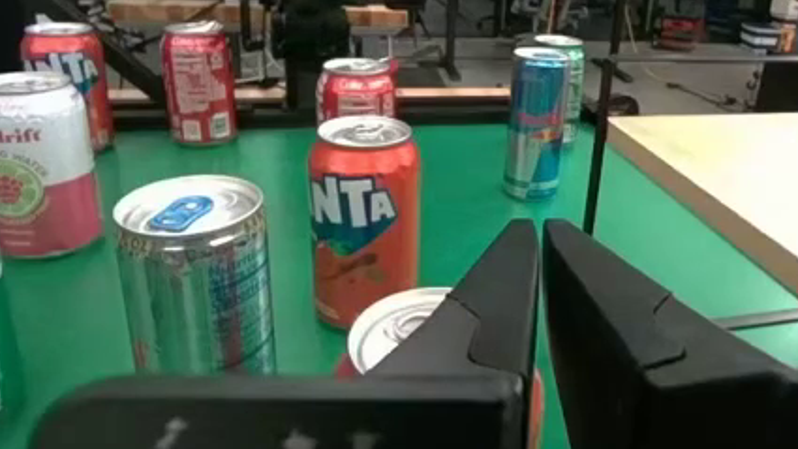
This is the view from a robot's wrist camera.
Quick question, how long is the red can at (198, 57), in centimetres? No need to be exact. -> That's around 12 cm.
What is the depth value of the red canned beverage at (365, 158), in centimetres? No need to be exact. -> About 33 cm from the camera.
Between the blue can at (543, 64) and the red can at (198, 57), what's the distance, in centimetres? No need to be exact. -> Straight line: 35 cm.
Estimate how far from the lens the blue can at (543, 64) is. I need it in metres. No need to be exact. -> It's 0.53 m away.
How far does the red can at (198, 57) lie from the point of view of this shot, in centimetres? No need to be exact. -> Maybe 61 cm.
